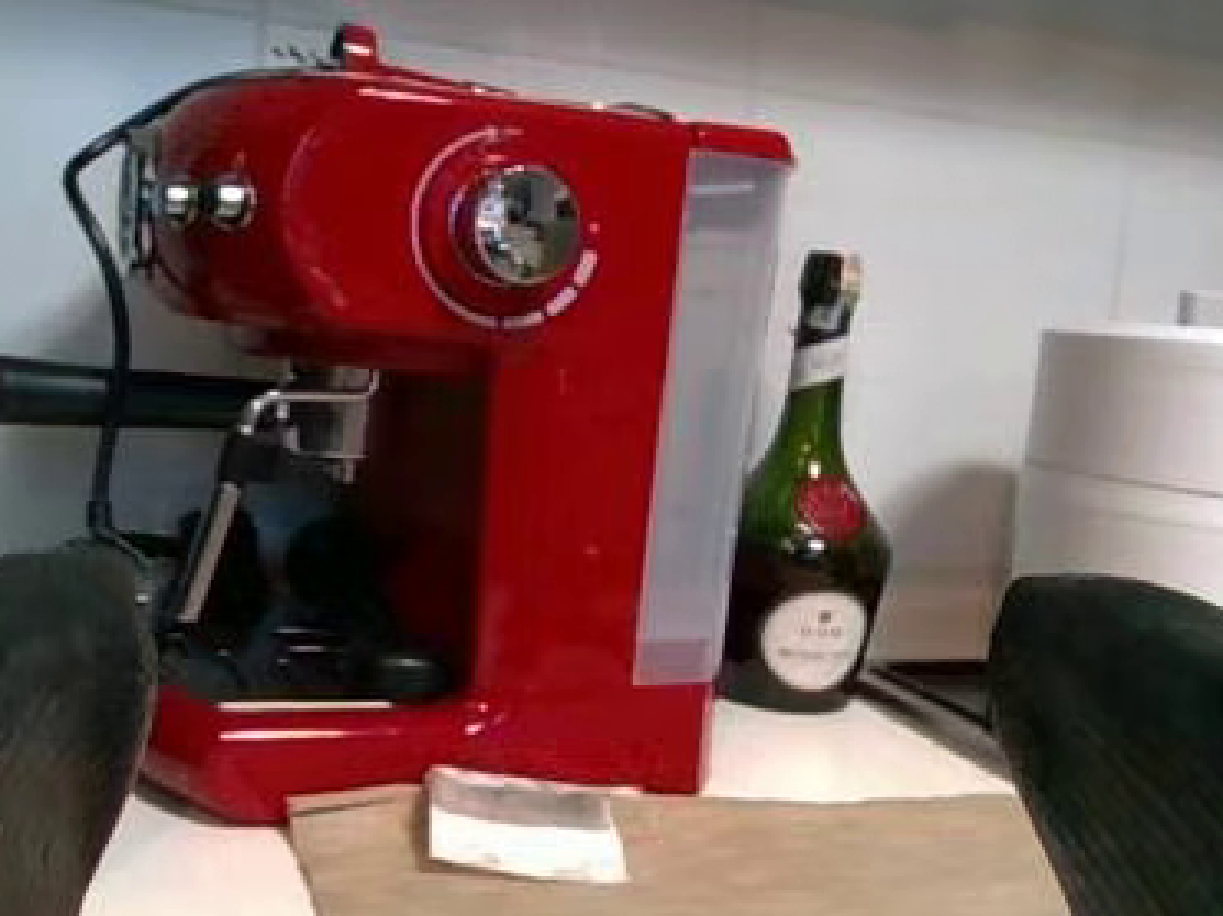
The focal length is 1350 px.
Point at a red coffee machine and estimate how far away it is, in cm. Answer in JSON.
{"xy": [506, 291], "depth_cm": 49.4}
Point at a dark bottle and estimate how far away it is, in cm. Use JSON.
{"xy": [815, 555], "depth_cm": 68.3}
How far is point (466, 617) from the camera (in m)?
0.525
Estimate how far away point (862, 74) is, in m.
0.792
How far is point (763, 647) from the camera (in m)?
0.686
